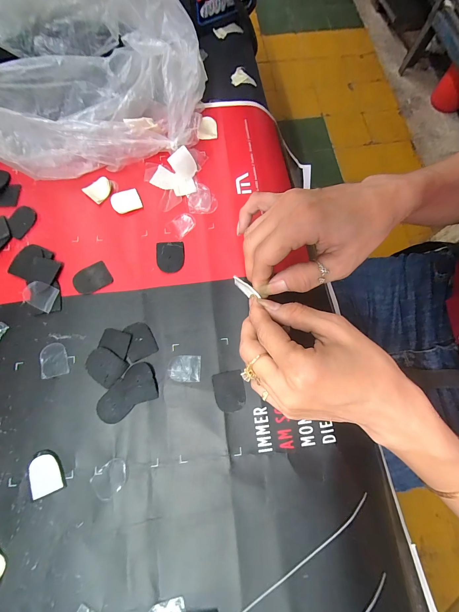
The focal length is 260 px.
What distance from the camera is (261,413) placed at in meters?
0.23

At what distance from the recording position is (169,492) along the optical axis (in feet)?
0.71

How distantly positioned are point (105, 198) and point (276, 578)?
378 mm

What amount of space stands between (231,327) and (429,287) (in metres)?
0.30

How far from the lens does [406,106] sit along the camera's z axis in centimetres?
127.3

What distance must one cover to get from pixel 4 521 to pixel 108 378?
13.0 centimetres

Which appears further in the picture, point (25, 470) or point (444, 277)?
point (444, 277)

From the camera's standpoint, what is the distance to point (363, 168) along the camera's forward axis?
1.24m

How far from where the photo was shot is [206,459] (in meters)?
0.22

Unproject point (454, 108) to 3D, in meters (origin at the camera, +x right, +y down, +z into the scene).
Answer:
(1.071, -0.940, 1.247)

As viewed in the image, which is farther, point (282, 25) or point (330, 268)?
point (282, 25)

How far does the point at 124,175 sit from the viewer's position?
293mm

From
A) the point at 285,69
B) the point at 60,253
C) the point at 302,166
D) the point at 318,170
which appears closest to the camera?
the point at 60,253

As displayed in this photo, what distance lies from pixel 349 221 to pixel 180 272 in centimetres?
15.9

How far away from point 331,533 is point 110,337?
24.8 centimetres

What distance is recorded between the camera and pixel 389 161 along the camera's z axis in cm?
123.1

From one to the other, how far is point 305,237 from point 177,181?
182mm

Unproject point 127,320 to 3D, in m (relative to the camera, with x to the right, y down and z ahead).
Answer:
(-0.098, 0.014, 0.253)

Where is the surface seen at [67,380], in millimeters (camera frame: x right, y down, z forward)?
(-145, 67, 235)

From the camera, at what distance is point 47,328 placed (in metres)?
0.24

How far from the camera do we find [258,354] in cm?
18.5

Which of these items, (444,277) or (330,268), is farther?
(444,277)

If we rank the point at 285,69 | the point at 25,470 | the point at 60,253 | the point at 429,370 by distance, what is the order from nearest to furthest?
the point at 25,470
the point at 60,253
the point at 429,370
the point at 285,69
